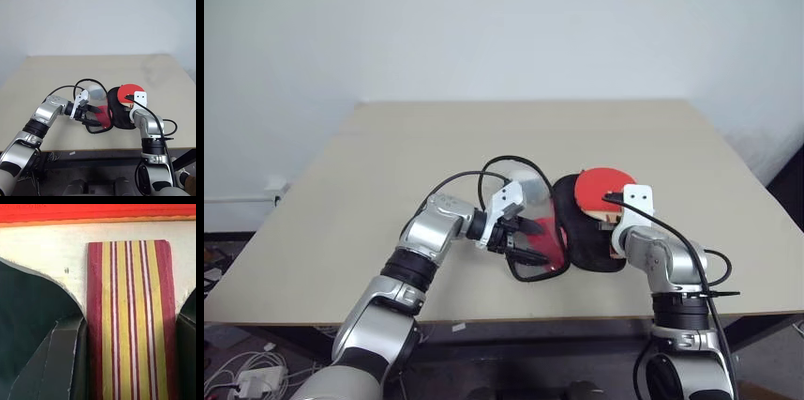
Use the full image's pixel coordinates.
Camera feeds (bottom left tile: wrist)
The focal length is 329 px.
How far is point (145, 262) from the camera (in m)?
0.10
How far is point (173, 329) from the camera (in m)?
0.09
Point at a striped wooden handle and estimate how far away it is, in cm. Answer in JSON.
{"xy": [127, 335], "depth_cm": 8.6}
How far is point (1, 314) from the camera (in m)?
0.16
